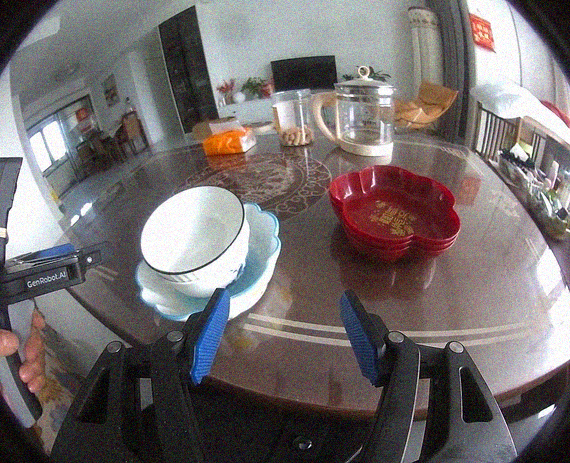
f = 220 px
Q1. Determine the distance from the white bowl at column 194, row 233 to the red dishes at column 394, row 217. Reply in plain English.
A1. Measured point to point, the white bowl at column 194, row 233 and the red dishes at column 394, row 217 are 9.9 inches apart.

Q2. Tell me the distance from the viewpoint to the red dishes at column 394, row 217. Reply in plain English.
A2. The z-distance from the camera to the red dishes at column 394, row 217 is 10.5 inches.

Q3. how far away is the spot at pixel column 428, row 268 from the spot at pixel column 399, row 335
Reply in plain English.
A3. The direct distance between the spot at pixel column 399, row 335 and the spot at pixel column 428, row 268 works out to 7.9 inches.

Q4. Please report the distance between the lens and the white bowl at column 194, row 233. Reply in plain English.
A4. Looking through the camera, the white bowl at column 194, row 233 is about 9.2 inches away.

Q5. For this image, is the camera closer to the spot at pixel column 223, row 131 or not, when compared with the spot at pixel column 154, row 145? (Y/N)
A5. Y

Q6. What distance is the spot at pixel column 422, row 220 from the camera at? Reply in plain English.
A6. Along the camera's viewing axis, the spot at pixel column 422, row 220 is 10.0 inches out.

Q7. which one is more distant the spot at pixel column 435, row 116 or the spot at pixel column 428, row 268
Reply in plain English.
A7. Looking at the spot at pixel column 435, row 116 and the spot at pixel column 428, row 268, the one further back is the spot at pixel column 435, row 116.

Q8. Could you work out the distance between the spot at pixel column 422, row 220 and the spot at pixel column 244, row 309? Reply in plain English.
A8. The estimated distance from the spot at pixel column 244, row 309 to the spot at pixel column 422, row 220 is 9.9 inches.

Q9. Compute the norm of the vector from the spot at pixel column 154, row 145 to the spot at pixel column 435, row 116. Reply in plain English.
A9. The Euclidean distance from the spot at pixel column 154, row 145 to the spot at pixel column 435, row 116 measures 184.5 inches.

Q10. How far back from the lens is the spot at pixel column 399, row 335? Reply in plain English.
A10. The estimated depth of the spot at pixel column 399, row 335 from the camera is 2.8 inches.

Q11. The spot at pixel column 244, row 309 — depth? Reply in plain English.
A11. In camera coordinates, the spot at pixel column 244, row 309 has a depth of 8.2 inches.

